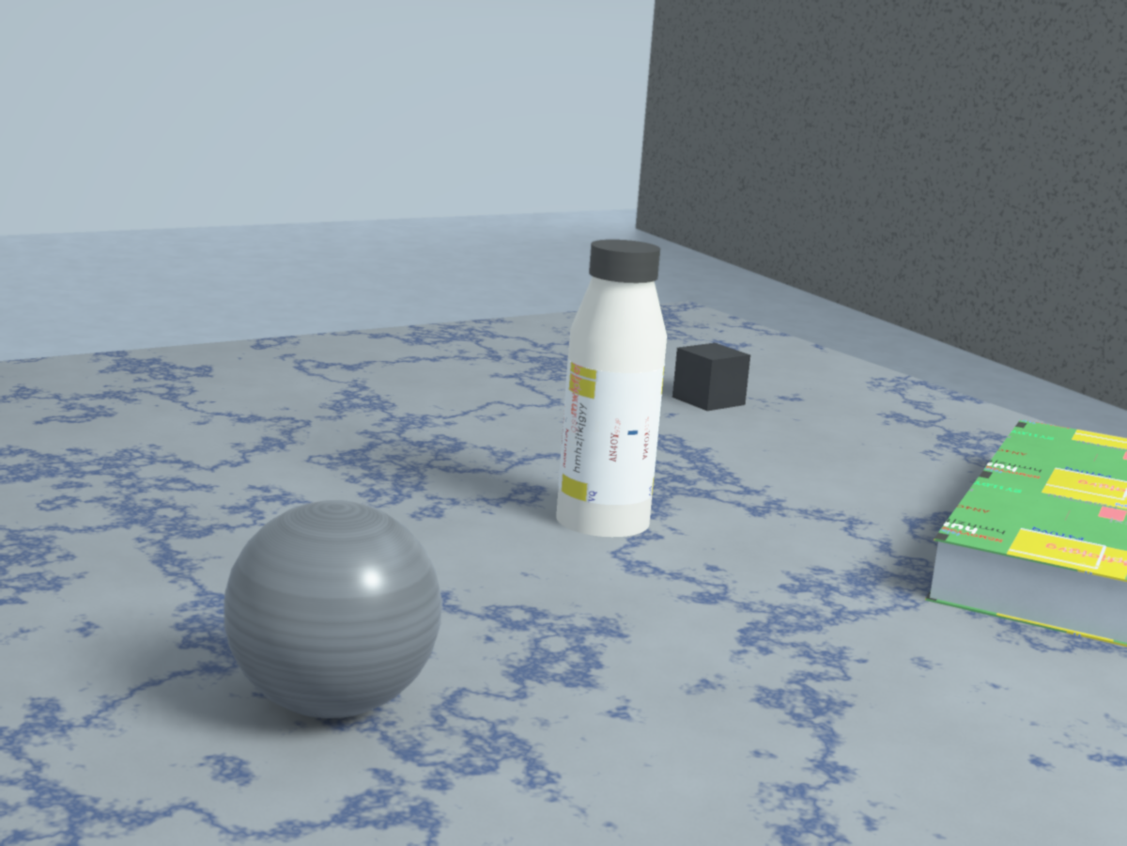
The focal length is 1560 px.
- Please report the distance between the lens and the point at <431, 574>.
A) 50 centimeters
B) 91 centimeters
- A
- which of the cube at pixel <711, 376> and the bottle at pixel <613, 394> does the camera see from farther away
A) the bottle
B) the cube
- B
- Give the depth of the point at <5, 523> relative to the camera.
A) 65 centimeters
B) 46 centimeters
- A
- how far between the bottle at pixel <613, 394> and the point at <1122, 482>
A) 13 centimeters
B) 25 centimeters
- B
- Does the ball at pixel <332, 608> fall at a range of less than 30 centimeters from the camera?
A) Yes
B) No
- B
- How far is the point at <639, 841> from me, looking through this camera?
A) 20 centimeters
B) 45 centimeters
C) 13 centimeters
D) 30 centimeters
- B
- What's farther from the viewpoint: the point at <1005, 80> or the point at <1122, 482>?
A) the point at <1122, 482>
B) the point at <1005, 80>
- B
